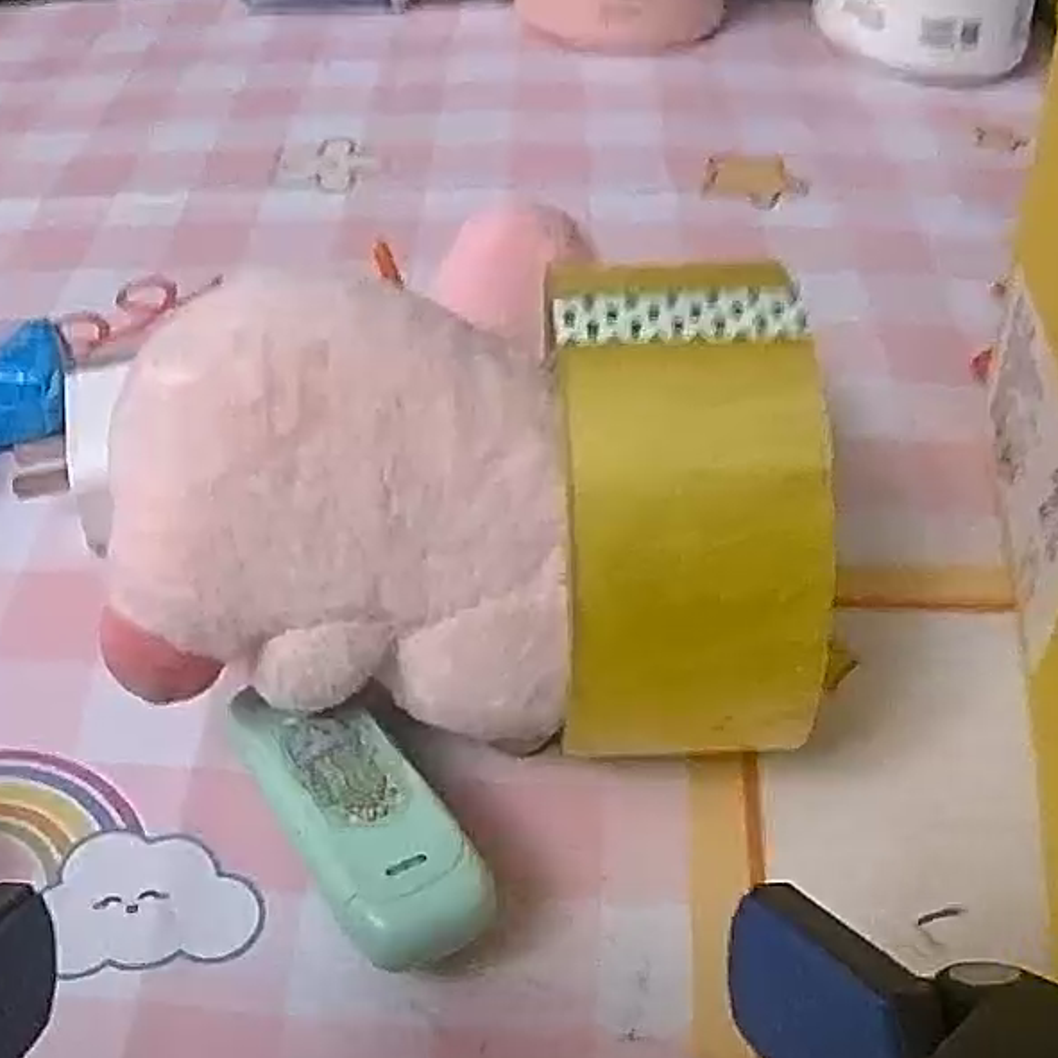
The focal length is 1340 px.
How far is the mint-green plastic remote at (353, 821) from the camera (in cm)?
23.2
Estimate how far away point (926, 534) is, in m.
0.293
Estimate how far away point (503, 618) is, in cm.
22.3
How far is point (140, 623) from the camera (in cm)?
22.6
